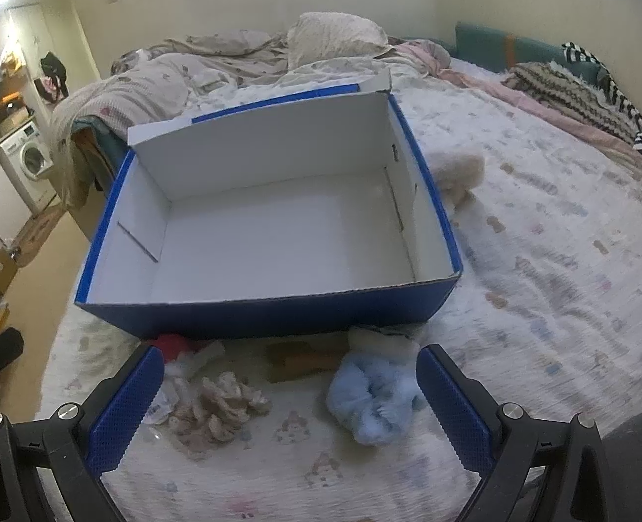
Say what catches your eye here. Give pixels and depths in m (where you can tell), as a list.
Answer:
- bed (566,264)
- cream plush (460,175): 0.352 m
- empty blue box (275,314): 0.228 m

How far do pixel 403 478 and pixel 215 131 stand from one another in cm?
40.4

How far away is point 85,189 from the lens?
630 millimetres

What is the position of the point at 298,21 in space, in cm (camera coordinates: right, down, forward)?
(-6.9, -102.3, 99.8)

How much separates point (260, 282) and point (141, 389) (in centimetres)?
25.6

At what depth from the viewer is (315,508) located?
0.179 metres

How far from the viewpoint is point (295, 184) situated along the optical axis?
0.405 m

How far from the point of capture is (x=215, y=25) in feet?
3.964

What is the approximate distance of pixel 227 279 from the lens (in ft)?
1.132

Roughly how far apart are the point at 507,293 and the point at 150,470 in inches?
15.93

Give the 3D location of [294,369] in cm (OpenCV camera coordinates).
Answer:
(-2.3, 10.3, 27.3)

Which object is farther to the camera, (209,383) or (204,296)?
(204,296)

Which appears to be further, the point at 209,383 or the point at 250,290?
the point at 250,290

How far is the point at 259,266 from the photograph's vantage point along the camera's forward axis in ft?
1.144

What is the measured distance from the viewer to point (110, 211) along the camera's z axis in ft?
0.911

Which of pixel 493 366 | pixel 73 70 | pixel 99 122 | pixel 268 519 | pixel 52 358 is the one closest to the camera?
pixel 268 519

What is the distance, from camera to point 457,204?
1.266ft

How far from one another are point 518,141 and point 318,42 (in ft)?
2.947
